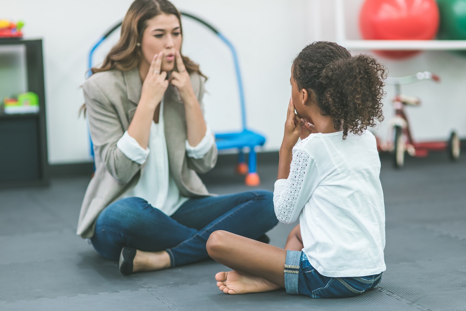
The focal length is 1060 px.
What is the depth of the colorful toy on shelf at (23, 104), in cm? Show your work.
Edges: (3, 104), (38, 102)
True size ≈ 22.4 cm
Size in the image = √((38 − 3)² + (104 − 102)²) = 35 px
Depth = focal length × true size ÷ size in the image = 1060 × 22.4 ÷ 35 = 678.4 cm
